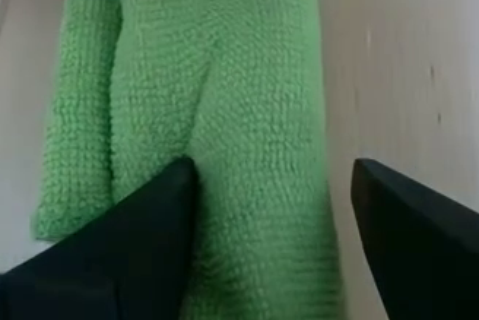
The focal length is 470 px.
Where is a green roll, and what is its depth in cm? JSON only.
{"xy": [215, 110], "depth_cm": 10.1}
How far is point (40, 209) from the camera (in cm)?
10.2
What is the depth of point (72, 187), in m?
0.101
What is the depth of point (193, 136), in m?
0.102
